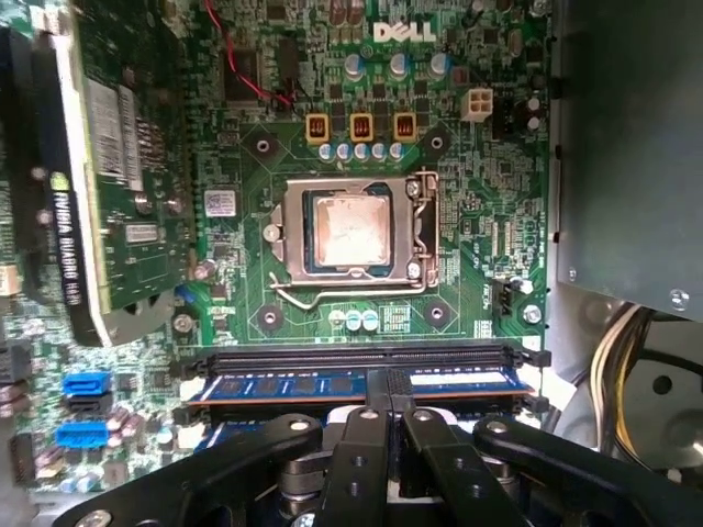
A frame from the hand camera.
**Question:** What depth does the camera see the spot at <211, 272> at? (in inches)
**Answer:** Roughly 7.4 inches.

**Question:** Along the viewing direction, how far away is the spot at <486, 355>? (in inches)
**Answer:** Roughly 7.6 inches.

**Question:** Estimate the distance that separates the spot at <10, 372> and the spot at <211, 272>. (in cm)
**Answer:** Roughly 9.9 centimetres.

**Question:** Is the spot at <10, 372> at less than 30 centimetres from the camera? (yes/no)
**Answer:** Yes.

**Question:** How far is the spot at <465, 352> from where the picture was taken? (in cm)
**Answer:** Roughly 19.2 centimetres.

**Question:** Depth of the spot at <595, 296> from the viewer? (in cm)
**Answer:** Roughly 20.7 centimetres.

